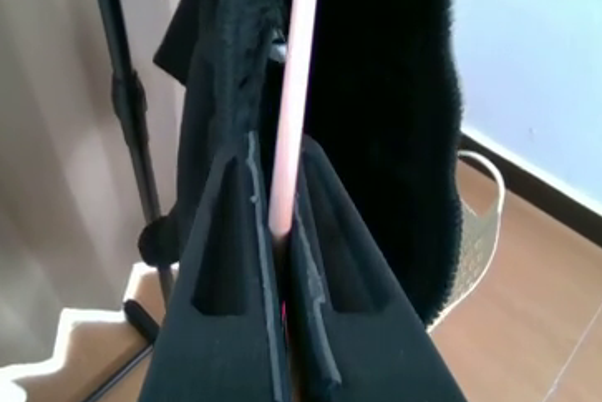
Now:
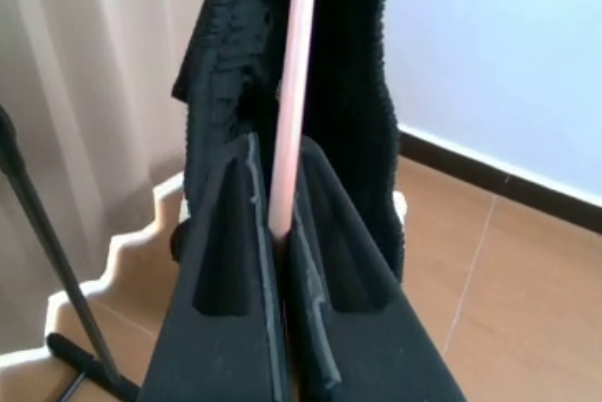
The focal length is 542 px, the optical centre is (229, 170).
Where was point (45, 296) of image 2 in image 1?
[131, 263]
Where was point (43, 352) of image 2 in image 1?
[119, 317]
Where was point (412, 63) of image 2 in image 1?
[559, 102]
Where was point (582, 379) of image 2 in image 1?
out of view
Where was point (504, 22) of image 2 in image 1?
out of view
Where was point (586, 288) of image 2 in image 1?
out of view
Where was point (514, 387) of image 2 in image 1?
out of view
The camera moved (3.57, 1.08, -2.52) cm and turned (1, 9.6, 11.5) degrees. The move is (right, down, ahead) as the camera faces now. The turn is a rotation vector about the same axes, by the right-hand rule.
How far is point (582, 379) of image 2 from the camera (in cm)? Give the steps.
Match in image 1: out of view, so can't triangulate
Depth ≈ 116.5 cm
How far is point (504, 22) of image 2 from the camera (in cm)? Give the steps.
Match in image 1: out of view, so can't triangulate
Depth ≈ 115.9 cm
